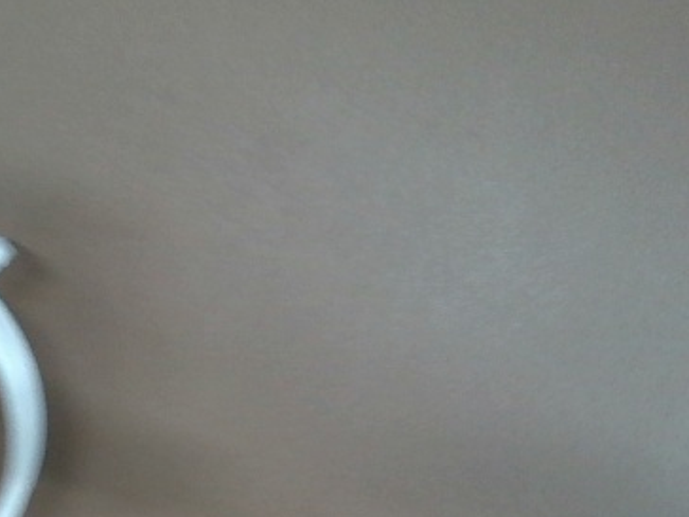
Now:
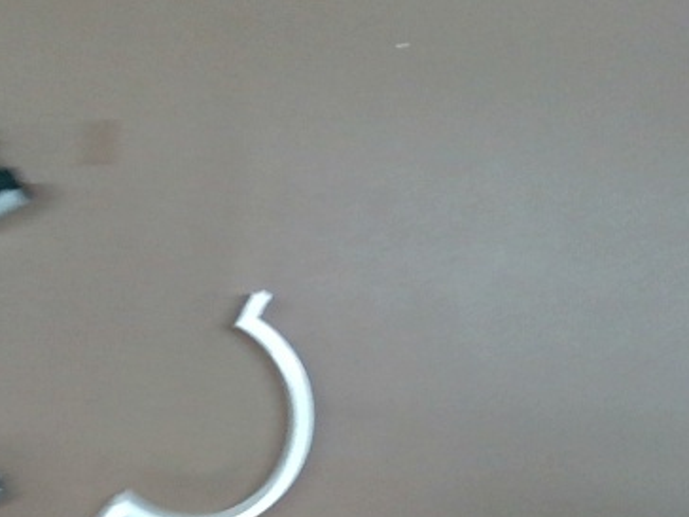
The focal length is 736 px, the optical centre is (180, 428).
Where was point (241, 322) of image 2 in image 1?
out of view
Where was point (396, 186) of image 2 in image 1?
[309, 129]
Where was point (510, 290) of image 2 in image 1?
[436, 373]
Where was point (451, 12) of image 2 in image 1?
out of view
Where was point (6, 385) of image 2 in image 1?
out of view
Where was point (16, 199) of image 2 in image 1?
out of view
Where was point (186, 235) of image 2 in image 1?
out of view
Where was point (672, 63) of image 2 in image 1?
out of view
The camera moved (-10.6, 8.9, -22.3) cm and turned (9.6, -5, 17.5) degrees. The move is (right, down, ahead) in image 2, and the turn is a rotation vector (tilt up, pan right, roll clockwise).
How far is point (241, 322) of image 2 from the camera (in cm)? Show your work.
In image 1: out of view, so can't triangulate
Depth by eye ≈ 49.6 cm
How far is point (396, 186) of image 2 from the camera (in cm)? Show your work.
In image 1: (309, 129)
Lens distortion: small
With the camera's turn undone = (309, 129) rotated by (-9.6, 5, -17.5) degrees = (292, 227)
Disparity in x = 292 − 396 = -104 px
Pixels from centre = 292 − 180 = 112 px
Depth = (focal length × move right − pixels from centre × move ahead) / disparity = (736 × (-10.6) − 112 × (-22.3)) / (-104) = (-7801.6 − (-2497.6)) / (-104) = -5304 / (-104) = 51.0 cm
